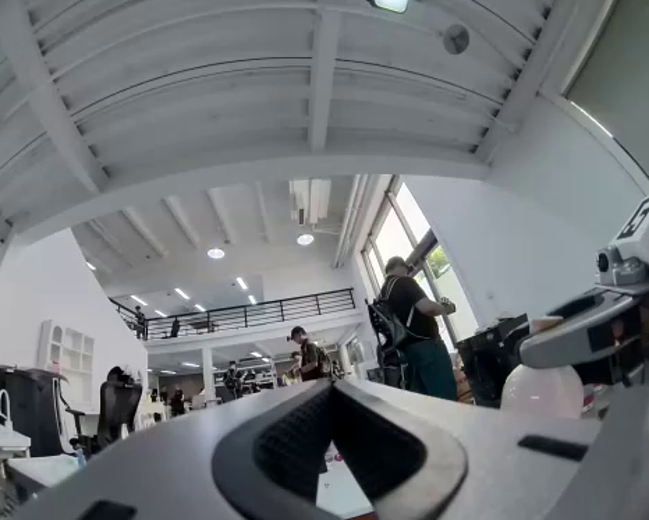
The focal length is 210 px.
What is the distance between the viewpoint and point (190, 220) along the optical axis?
6386 millimetres

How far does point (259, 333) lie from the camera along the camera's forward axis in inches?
250.08

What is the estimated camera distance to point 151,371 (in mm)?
5951

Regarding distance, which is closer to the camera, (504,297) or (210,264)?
(504,297)

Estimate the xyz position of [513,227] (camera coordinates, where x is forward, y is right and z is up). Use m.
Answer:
(1.830, 2.065, 0.398)

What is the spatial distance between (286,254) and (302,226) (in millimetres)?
1345

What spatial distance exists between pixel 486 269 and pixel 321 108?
255.8 cm

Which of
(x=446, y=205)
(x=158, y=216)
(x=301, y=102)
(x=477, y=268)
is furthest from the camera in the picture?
(x=158, y=216)

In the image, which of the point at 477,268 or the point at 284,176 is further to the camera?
the point at 477,268

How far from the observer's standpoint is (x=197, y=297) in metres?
7.98

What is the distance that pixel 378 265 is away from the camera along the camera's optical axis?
6.40 m

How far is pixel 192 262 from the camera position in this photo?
24.171 feet

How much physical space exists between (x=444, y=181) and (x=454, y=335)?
269.6 centimetres

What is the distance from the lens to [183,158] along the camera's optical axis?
1456 millimetres

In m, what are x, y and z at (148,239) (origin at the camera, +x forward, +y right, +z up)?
(5.930, -5.941, 0.818)

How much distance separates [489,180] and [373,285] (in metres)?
4.98

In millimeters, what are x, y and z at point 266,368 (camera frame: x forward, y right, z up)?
(6710, -2081, -3832)

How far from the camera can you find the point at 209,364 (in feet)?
18.63

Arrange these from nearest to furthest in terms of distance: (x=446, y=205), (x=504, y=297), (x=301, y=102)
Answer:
(x=301, y=102), (x=504, y=297), (x=446, y=205)

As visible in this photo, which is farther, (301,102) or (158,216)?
(158,216)

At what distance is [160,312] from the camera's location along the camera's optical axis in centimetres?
774.9

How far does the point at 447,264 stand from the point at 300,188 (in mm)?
3902

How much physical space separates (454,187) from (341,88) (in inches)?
83.11
